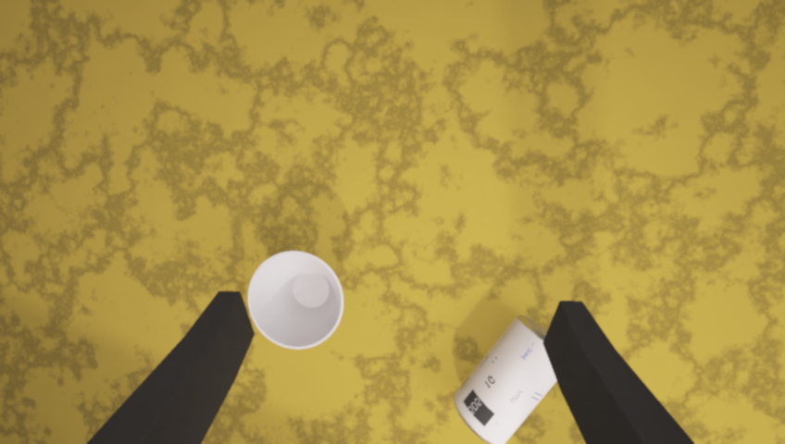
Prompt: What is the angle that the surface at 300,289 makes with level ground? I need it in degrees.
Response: 0

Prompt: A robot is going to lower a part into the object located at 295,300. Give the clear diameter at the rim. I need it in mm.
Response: 101

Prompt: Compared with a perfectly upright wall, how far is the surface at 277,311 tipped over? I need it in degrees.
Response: 29

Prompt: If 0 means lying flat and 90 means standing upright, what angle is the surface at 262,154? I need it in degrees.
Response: 0

